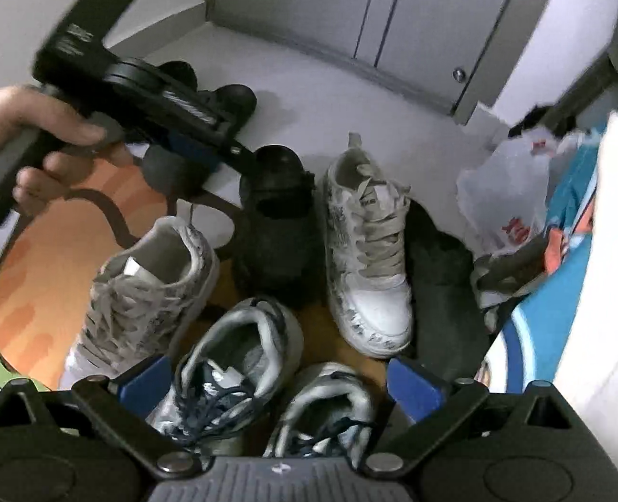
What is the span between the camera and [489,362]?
18.9 cm

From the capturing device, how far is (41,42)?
439 millimetres

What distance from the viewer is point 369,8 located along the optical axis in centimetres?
63.6

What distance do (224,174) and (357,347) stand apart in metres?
0.33

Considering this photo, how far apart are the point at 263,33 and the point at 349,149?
21.88 inches

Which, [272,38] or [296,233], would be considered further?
[272,38]

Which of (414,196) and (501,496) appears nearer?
(501,496)

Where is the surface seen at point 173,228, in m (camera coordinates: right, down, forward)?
(-0.146, -0.026, 0.365)

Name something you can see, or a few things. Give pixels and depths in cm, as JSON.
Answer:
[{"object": "orange mat", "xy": [47, 258], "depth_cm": 42.0}, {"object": "black clog", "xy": [276, 218], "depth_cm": 42.7}]

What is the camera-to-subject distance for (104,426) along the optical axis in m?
0.06

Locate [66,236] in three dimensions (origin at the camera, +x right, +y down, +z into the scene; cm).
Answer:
(-36.0, -2.8, 44.4)

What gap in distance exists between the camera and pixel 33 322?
370mm

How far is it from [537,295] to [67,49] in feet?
1.00

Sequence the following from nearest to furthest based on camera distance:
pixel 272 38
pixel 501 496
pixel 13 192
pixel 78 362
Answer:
pixel 501 496 → pixel 13 192 → pixel 78 362 → pixel 272 38

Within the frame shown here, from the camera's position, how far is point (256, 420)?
0.28 meters

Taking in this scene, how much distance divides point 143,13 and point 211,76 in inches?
9.95

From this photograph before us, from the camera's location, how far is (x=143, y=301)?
0.32 metres

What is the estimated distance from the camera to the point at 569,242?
209mm
